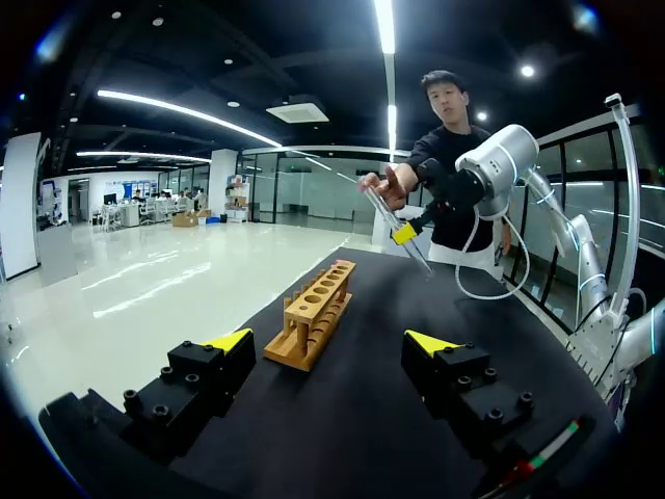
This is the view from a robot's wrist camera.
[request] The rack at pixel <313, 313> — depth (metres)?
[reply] 0.251 m
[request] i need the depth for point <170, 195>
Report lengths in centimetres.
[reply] 528.7 cm
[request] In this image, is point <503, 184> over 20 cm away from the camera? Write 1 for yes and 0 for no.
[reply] 1
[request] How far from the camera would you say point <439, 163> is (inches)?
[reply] 12.7 in
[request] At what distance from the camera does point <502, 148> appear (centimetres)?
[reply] 28.7 cm
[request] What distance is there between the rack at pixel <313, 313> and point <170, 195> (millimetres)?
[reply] 7513 mm
